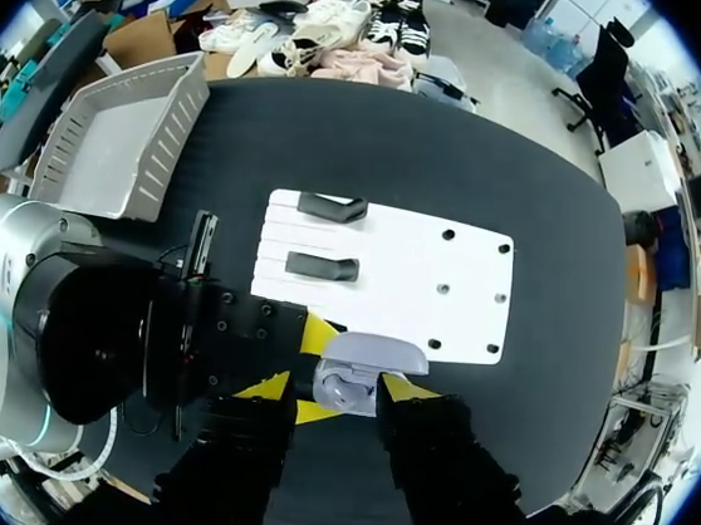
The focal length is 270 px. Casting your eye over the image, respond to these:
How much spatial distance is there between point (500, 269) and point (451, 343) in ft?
0.36

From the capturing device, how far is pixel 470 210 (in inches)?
11.92

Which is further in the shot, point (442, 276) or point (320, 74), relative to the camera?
point (320, 74)

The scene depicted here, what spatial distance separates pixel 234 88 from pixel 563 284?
57.0 cm

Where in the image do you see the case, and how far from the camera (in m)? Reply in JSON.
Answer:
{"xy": [363, 367], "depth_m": 0.111}

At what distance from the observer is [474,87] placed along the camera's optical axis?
1.27 meters

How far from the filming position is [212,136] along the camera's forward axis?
0.29m

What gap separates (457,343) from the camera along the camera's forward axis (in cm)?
27.2

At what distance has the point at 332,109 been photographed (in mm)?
308

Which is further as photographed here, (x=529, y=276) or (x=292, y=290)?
(x=529, y=276)

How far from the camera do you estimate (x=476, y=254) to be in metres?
0.29

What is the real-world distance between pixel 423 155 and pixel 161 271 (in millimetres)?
307

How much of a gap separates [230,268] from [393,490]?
0.35 metres

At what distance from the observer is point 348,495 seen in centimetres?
24.7

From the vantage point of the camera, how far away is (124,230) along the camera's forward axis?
265 mm

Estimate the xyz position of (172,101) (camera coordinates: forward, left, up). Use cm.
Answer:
(21.3, 20.1, 19.2)

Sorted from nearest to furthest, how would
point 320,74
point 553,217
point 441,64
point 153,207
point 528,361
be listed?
1. point 153,207
2. point 528,361
3. point 553,217
4. point 320,74
5. point 441,64

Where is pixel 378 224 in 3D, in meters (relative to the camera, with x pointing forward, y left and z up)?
(0.282, -0.030, 0.041)
